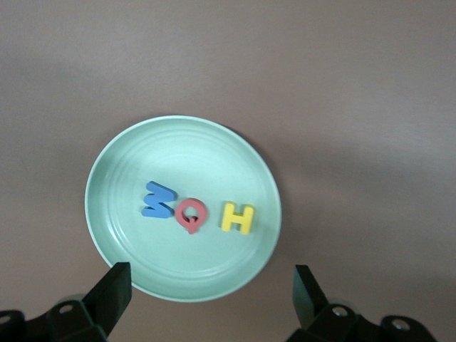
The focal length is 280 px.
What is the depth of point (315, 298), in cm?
11.6
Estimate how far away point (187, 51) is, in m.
0.269
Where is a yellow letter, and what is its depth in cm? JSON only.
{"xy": [244, 219], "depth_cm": 29.2}
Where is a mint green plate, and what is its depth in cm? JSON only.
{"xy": [190, 154], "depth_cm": 28.8}
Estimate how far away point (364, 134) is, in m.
0.278
